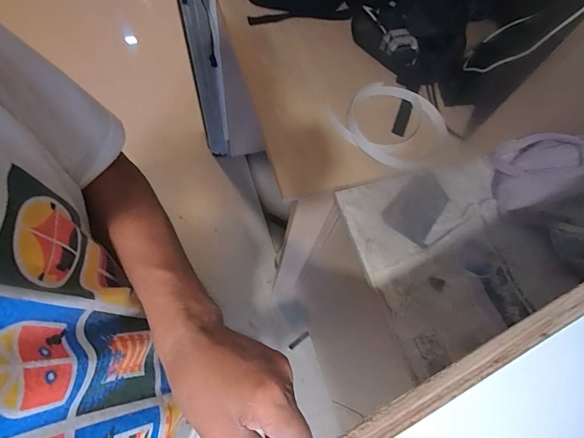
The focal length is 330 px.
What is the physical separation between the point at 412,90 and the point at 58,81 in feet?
1.856

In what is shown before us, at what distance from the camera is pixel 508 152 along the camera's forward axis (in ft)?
1.945

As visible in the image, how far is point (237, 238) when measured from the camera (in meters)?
1.446

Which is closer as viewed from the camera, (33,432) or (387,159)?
(33,432)

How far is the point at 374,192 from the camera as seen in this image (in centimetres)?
56.8

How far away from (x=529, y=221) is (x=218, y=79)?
95.4 cm

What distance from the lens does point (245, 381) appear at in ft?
0.724

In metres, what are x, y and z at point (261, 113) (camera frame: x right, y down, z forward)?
(-0.058, -0.198, 0.621)

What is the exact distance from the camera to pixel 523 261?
52.2cm

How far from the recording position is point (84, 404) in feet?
0.756

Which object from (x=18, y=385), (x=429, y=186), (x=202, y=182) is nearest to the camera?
(x=18, y=385)

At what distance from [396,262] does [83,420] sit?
0.421 m

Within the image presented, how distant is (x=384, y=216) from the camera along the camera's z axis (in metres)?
0.553

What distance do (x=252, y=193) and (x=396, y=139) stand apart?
0.998m

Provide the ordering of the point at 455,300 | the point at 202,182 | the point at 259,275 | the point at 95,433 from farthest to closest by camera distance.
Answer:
1. the point at 202,182
2. the point at 259,275
3. the point at 455,300
4. the point at 95,433

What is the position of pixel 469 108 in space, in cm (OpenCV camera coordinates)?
(34.7, -21.6, 64.5)

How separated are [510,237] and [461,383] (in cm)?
38.8

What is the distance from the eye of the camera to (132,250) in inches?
11.39

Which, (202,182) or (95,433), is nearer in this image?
(95,433)

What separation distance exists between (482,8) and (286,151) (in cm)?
55.8

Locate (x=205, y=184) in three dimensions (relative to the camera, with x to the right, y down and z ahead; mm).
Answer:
(-403, -160, 1544)

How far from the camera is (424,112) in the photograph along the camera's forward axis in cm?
62.0

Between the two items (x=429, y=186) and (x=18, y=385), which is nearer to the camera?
(x=18, y=385)
